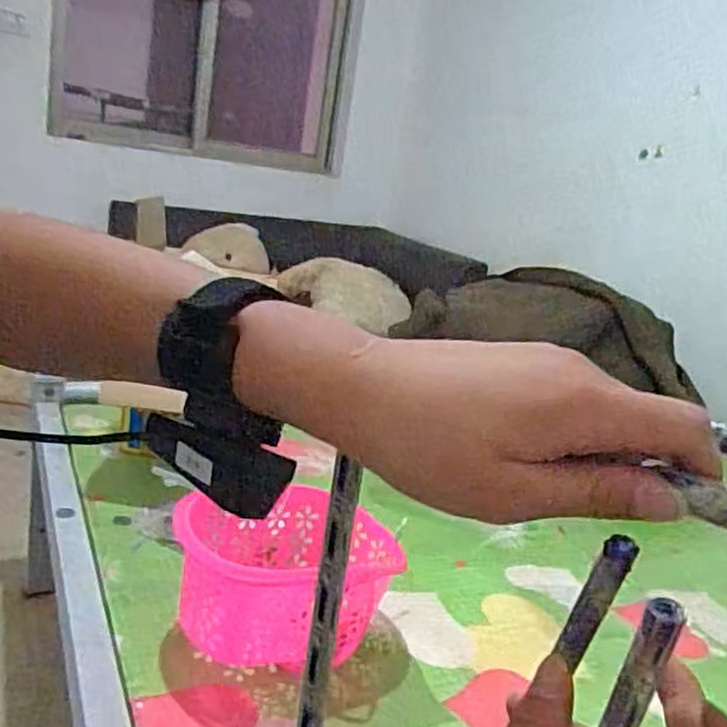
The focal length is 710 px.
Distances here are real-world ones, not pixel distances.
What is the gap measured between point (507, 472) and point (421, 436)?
3.4 cm

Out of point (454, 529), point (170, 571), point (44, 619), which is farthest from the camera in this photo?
point (44, 619)

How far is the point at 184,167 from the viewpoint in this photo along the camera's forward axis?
8.037 ft

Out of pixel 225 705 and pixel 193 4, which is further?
pixel 193 4

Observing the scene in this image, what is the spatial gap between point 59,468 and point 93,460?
0.076m

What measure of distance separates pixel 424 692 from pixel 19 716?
0.736m

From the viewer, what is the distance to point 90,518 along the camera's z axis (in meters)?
0.972

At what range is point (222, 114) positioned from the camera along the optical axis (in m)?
2.739

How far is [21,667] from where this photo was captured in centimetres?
123.6

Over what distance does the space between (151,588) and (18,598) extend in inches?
28.11

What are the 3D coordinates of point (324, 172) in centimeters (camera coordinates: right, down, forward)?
(-14.1, -69.7, 259.6)

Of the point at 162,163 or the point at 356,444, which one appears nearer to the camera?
the point at 356,444

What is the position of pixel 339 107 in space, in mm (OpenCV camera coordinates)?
(-86, -899, 2500)

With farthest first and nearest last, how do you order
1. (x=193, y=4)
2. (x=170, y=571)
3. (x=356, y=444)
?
(x=193, y=4) > (x=170, y=571) > (x=356, y=444)

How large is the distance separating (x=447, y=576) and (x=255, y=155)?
186.0 cm

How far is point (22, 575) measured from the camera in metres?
1.445

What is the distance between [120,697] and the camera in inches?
26.78

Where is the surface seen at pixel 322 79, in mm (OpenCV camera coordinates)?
(-143, -984, 2461)

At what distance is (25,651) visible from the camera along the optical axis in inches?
49.89

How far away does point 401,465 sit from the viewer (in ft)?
0.896

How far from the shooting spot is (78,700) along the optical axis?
669 mm

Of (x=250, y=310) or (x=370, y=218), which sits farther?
(x=370, y=218)

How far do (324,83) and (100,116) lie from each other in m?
0.757
